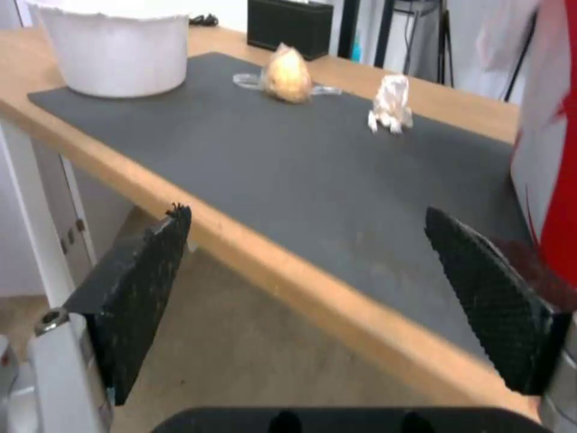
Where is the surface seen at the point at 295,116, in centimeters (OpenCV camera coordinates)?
(0.9, -11.9, 47.1)

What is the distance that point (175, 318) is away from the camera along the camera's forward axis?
3.864 ft

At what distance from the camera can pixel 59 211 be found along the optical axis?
107.8 centimetres

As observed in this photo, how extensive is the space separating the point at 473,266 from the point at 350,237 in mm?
182

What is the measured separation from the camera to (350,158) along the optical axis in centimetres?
38.6

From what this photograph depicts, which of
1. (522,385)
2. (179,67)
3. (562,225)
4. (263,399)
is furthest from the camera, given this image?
(263,399)

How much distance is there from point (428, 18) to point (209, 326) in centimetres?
229.4

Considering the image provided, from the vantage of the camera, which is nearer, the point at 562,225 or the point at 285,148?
the point at 562,225

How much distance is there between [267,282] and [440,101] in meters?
0.53

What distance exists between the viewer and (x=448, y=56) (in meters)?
2.45

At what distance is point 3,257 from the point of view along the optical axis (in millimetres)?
1098

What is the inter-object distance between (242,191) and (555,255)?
272 mm

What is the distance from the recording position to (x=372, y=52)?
1.43 m

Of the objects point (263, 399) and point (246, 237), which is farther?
point (263, 399)

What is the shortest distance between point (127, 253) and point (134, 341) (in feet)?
0.07

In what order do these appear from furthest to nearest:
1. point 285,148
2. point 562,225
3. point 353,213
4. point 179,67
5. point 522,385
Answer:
point 179,67 → point 285,148 → point 353,213 → point 562,225 → point 522,385

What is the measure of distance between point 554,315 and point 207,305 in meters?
1.26

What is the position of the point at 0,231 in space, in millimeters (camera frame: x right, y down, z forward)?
(-1050, 44, 1052)

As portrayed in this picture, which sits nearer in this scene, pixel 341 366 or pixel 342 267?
pixel 342 267

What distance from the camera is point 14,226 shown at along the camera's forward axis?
106.0 centimetres

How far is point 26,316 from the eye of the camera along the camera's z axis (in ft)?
3.73

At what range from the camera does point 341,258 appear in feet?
0.86

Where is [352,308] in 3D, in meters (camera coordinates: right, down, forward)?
(0.049, 0.055, 0.229)
